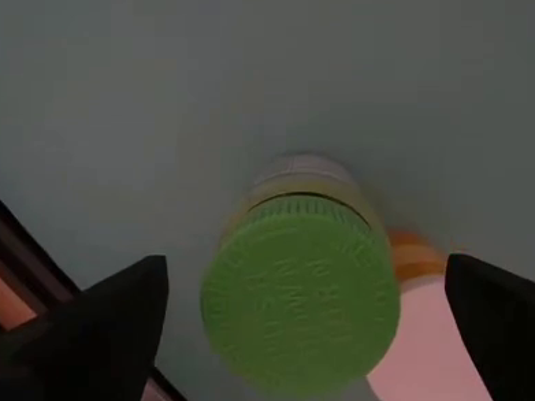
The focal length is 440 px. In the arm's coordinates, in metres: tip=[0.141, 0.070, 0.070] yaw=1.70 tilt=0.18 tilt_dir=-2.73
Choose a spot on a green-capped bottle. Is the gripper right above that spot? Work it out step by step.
Green-capped bottle: pixel (301, 293)
Where the gripper would land: (309, 277)
Gap right in the image ≈ -0.002 m
Gap up in the image ≈ 0.000 m
Image right, in the arm's axes = (cos(yaw), sin(yaw)) = (cos(1.70), sin(1.70)) = (-0.129, 0.992)
Image up, in the arm's axes = (-sin(yaw), cos(yaw)) = (-0.992, -0.129)
Move = gap right × image right + gap up × image up = -0.002 × (-0.129, 0.992) + 0.000 × (-0.992, -0.129) = (0.000, -0.002) m
Target = tip + move = (0.141, 0.070) + (0.000, -0.002) = (0.141, 0.068) m
Length of the move = √(0.000² + (-0.002)²) = 0.002 m
Lined up (within 0.02 m)? 0.002 < 0.02, so yes
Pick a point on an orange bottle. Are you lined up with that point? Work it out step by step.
Orange bottle: pixel (422, 348)
Where the gripper would land: (309, 277)
Gap right in the image ≈ 0.035 m
Gap up in the image ≈ -0.030 m
Image right, in the arm's axes = (cos(yaw), sin(yaw)) = (cos(1.70), sin(1.70)) = (-0.129, 0.992)
Image up, in the arm's axes = (-sin(yaw), cos(yaw)) = (-0.992, -0.129)
Move = gap right × image right + gap up × image up = 0.035 × (-0.129, 0.992) + (-0.030) × (-0.992, -0.129) = (0.025, 0.039) m
Target = tip + move = (0.141, 0.070) + (0.025, 0.039) = (0.166, 0.109) m
Length of the move = √(0.025² + 0.039²) = 0.046 m
Lined up (within 0.02 m)? 0.046 ≥ 0.02, so no
